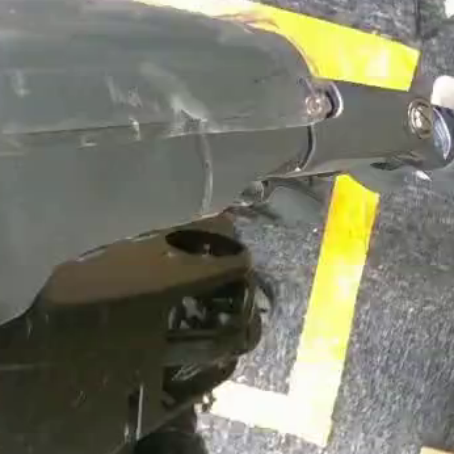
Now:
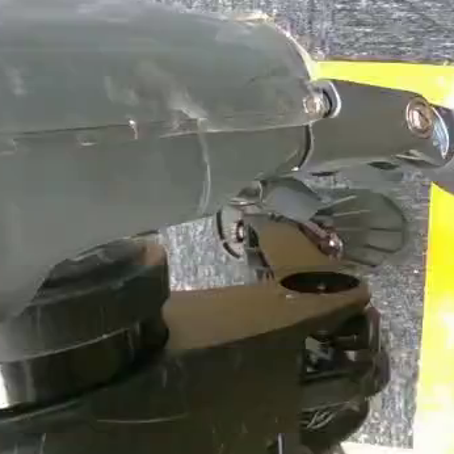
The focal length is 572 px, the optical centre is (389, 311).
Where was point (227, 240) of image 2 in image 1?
hidden
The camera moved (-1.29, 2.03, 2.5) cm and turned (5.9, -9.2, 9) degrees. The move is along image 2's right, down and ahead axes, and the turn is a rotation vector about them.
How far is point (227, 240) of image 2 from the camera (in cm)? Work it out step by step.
Match in image 1: hidden, so can't triangulate
Depth ≈ 53.1 cm
